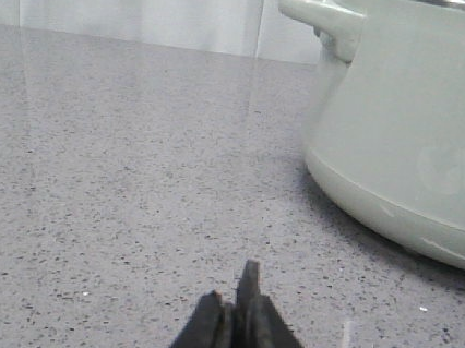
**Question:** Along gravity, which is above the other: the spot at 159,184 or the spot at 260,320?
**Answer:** The spot at 260,320 is higher.

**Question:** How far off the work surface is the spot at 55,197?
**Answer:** Its height is 0.0 cm.

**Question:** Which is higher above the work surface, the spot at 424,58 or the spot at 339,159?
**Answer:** The spot at 424,58 is higher.

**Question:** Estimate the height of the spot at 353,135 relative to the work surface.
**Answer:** Its height is 6.1 cm.

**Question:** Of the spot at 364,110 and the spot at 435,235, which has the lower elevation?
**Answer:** It's the spot at 435,235.

